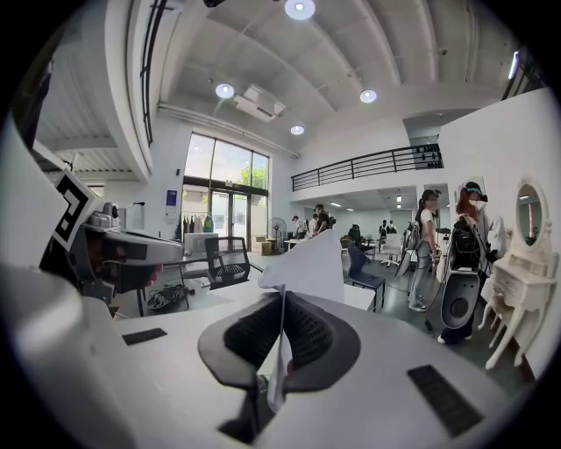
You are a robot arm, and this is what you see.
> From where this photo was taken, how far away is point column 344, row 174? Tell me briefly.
About 5.02 meters.
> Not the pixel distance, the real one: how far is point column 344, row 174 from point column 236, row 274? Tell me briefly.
~5.36 meters
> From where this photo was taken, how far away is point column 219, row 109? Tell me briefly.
Depth: 3.91 meters.
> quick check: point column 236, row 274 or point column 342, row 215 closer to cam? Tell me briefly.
Closer: point column 236, row 274
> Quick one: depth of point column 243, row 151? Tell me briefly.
Somewhere near 5.37 meters.
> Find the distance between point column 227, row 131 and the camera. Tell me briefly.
Estimated at 4.56 meters.
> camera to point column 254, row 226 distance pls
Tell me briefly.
5.98 meters or so.
